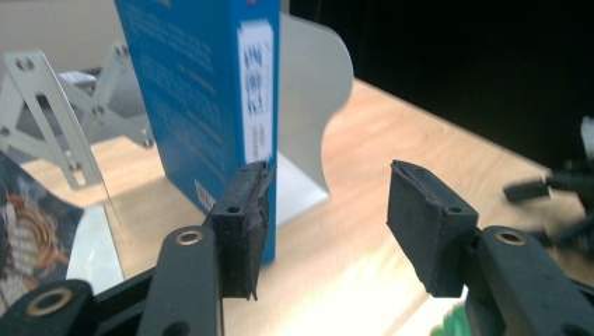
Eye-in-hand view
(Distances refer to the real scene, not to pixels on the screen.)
Tell me how far it is between point (x=426, y=87) and point (x=209, y=142).
I get 127.2 centimeters.

Quick one: depth of point (x=356, y=108)?
It's roughly 52.8 centimeters from the lens.

Estimate, in the real 3D scene, the distance from point (x=383, y=98) to point (x=180, y=177).
Around 40.2 centimeters.

Along the viewing direction, how far away is point (x=180, y=177)?
31.7 centimeters, roughly.

Estimate, in the real 3D scene, the distance from point (x=146, y=41) to point (x=356, y=108).
Around 36.9 centimeters, point to point.

